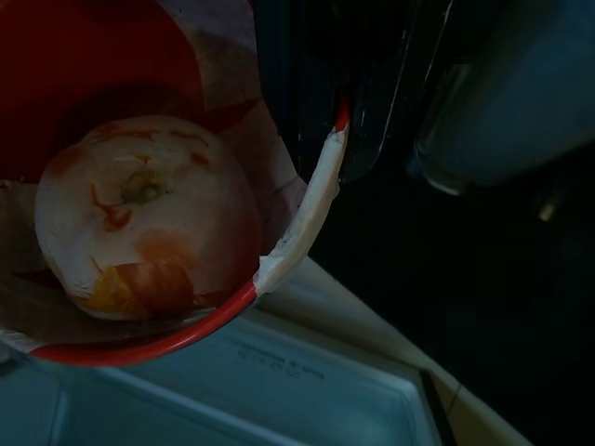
What distance separates point (194,105) from the camera?
Answer: 6 in
What distance separates point (66,202) from the camera?
Answer: 4 in
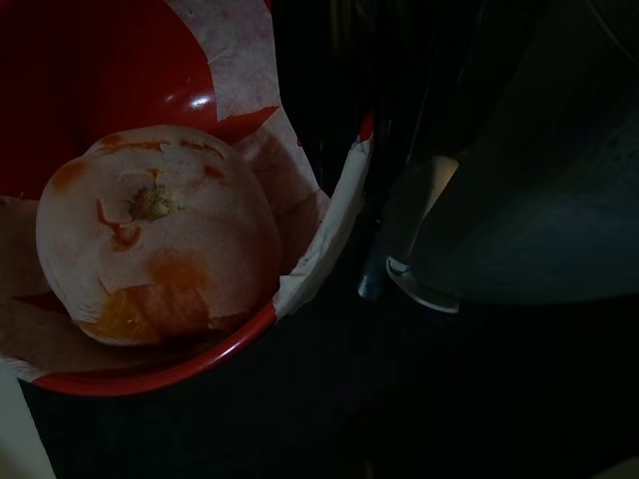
What distance separates point (375,123) from the camera?
Answer: 3 in
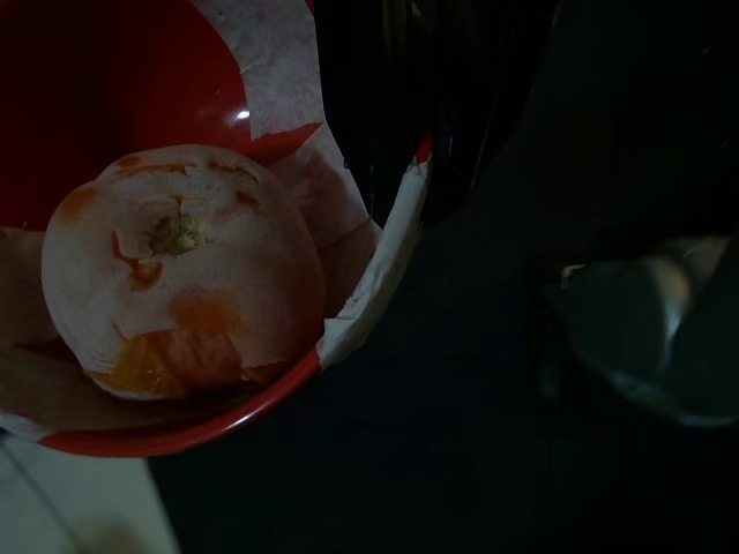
What distance separates point (674,326) from the camera?
Answer: 10 in
